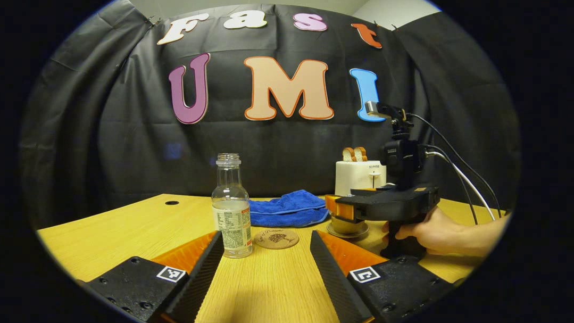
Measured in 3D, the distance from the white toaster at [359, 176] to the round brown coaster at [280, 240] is 0.292 m.
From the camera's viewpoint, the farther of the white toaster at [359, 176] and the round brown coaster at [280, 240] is the white toaster.
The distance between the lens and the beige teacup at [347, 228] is 0.297 m.
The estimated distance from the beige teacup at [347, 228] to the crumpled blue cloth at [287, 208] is 0.179 m.
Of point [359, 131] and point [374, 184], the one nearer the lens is point [374, 184].
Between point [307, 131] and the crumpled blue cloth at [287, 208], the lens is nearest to the crumpled blue cloth at [287, 208].
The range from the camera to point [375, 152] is 0.667 m.
